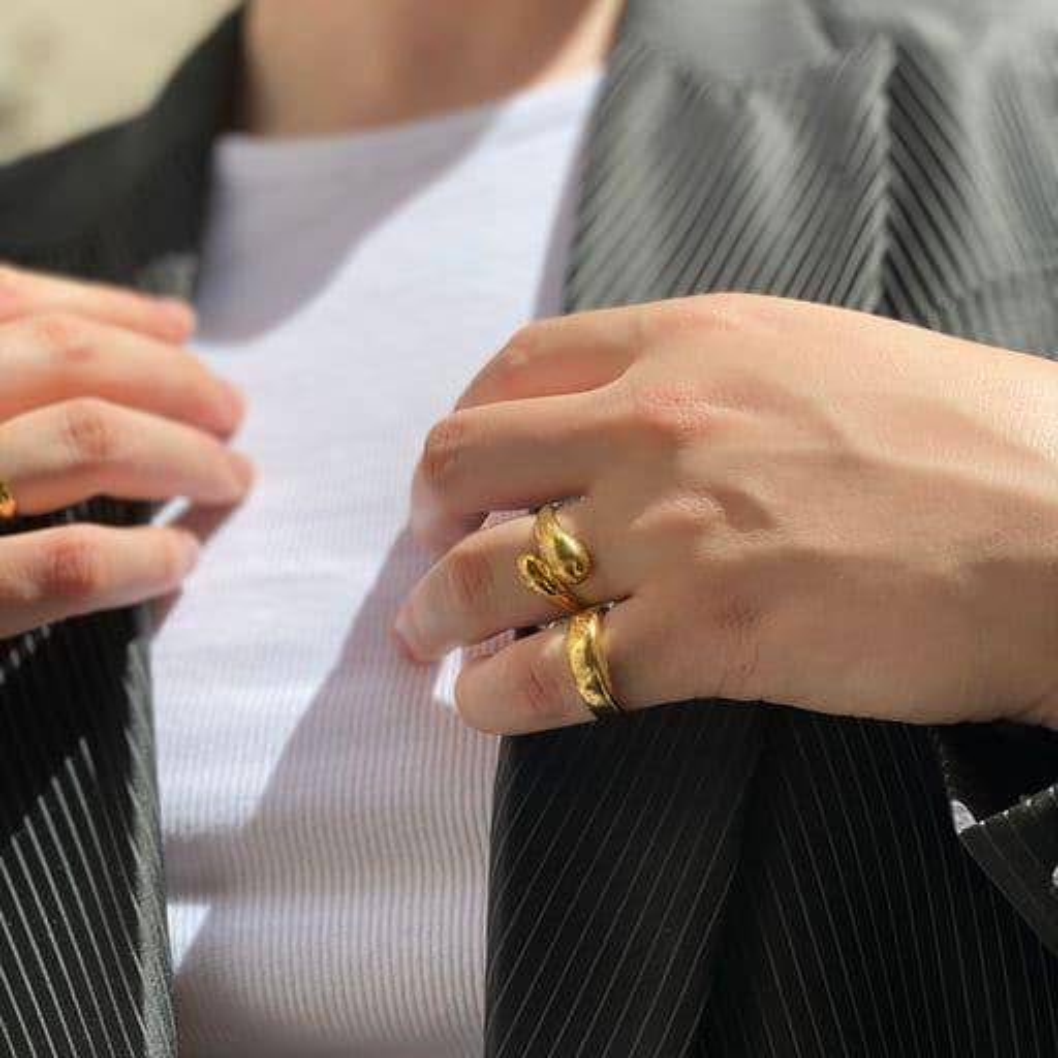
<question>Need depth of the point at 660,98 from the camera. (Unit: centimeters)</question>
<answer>52.6</answer>
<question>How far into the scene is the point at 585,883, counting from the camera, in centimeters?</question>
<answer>42.2</answer>
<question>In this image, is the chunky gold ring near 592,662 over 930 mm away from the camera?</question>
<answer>No</answer>
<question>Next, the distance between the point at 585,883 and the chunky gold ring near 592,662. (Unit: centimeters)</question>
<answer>4.7</answer>
